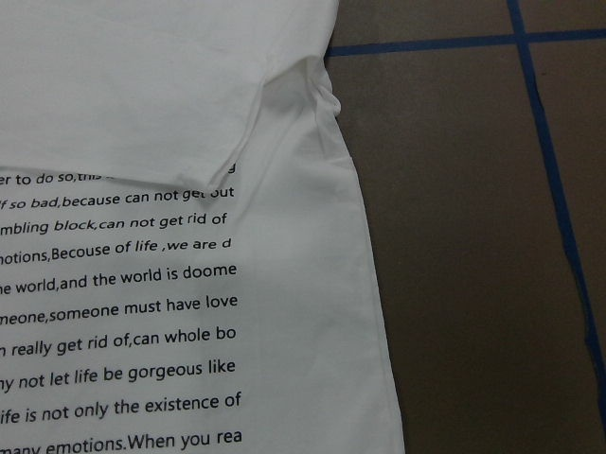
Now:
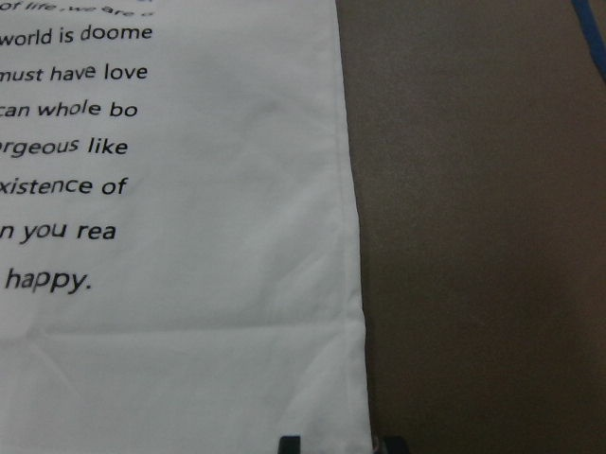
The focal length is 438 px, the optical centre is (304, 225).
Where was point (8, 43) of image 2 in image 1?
[128, 280]
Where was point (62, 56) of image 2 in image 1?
[172, 290]
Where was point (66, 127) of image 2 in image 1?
[189, 352]
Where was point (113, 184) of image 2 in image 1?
[232, 398]
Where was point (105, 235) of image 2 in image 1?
[235, 439]
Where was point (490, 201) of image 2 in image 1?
[488, 388]
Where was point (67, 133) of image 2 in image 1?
[191, 358]
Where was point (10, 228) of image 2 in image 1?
[172, 438]
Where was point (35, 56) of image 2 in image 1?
[152, 290]
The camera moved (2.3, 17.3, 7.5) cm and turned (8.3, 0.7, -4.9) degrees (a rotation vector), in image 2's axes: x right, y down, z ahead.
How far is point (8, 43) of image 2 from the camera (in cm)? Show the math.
Same point in image 1: (128, 280)
Lens distortion: small
With the camera's turn undone = (128, 280) rotated by (-8.3, -0.7, 4.9) degrees = (110, 330)
Disparity in y = 330 - 43 = 287 px
Pixels from centre = 330 - 225 = 105 px
Depth = (focal length * move down - pixels from centre * move ahead) / disparity = (438 * 17.3 - 105 * 7.5) / 287 = (7577.4 - 787.5) / 287 = 6789.9 / 287 = 23.7 cm
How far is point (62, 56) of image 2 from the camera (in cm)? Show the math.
Same point in image 1: (172, 290)
Lens distortion: small
With the camera's turn undone = (172, 290) rotated by (-8.3, -0.7, 4.9) degrees = (154, 345)
Disparity in y = 345 - 56 = 289 px
Pixels from centre = 345 - 225 = 120 px
Depth = (focal length * move down - pixels from centre * move ahead) / disparity = (438 * 17.3 - 120 * 7.5) / 289 = (7577.4 - 900) / 289 = 6677.4 / 289 = 23.1 cm
